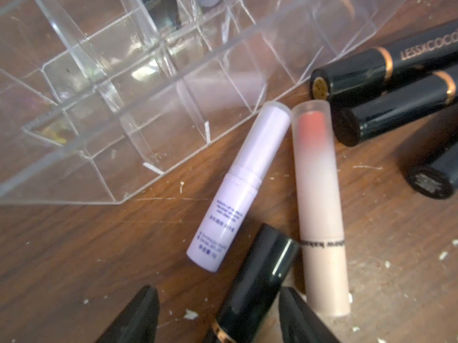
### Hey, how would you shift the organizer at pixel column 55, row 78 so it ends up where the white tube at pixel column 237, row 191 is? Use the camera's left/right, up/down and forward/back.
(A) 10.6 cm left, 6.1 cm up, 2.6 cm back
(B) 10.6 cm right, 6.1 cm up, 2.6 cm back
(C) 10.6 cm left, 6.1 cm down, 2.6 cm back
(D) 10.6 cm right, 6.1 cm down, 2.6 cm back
(D) 10.6 cm right, 6.1 cm down, 2.6 cm back

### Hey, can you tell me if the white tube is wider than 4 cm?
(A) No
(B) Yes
(A) No

